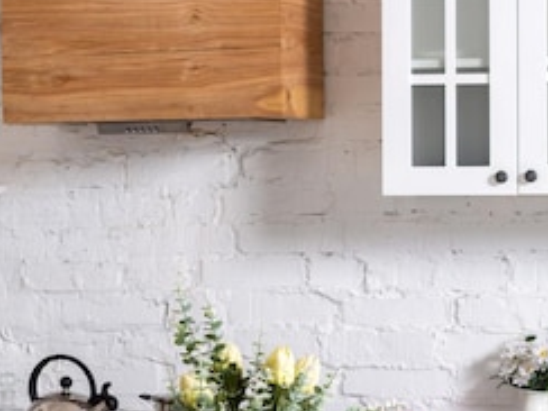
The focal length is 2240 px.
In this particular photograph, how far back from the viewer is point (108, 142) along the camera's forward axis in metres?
5.77

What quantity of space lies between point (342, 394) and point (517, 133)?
0.88 meters

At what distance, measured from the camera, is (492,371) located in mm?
5554

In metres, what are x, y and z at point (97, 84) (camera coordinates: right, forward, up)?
(-0.42, 5.35, 0.29)

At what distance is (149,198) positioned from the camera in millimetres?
5750

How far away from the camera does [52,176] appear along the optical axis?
19.0ft

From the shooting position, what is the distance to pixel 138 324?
5744 millimetres

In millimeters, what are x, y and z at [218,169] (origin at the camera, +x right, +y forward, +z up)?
(-140, 5703, 91)

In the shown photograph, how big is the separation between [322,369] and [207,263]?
0.40 meters

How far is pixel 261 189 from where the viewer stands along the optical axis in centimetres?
568

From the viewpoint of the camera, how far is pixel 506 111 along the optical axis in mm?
5188

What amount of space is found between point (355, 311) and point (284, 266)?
0.70ft

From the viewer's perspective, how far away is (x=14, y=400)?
5.76 metres

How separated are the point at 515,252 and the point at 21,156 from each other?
1.30m

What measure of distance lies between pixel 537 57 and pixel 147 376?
1.33 meters

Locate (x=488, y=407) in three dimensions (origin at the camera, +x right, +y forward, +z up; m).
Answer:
(0.53, 5.56, -0.50)

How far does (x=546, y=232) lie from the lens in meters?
5.53

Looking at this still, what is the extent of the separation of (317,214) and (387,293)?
0.86ft
